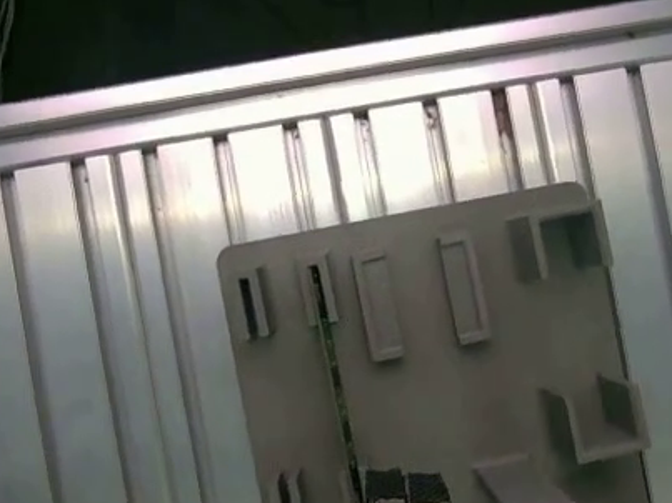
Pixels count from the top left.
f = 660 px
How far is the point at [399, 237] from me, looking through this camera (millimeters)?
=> 359mm
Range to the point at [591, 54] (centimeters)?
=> 37.1cm
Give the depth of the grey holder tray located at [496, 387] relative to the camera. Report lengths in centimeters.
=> 35.7cm
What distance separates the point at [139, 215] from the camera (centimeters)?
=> 37.0cm
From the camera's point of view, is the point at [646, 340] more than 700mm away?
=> No
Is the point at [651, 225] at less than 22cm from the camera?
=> No
